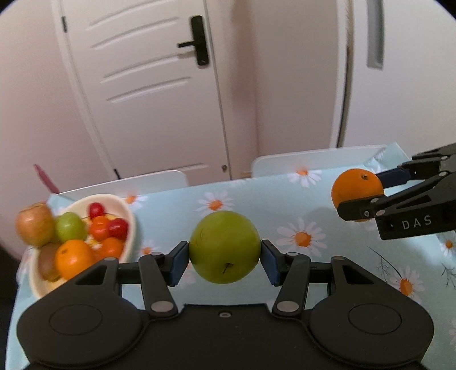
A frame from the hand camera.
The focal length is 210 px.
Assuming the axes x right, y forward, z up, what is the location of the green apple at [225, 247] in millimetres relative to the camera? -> 0, 123, -30
